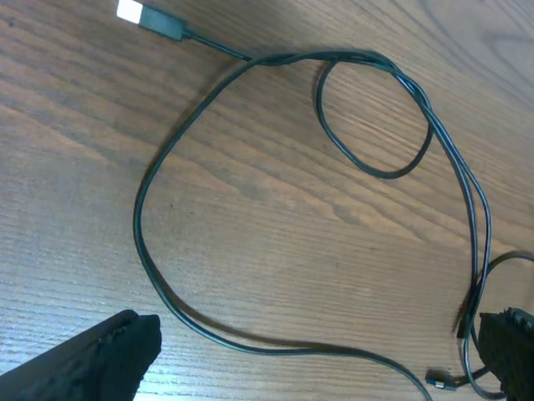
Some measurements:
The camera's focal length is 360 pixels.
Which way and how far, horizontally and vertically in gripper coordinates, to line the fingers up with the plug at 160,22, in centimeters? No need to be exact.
Go 11 cm to the left and 7 cm up.
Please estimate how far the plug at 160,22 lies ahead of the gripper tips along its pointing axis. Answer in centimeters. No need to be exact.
20 cm ahead.
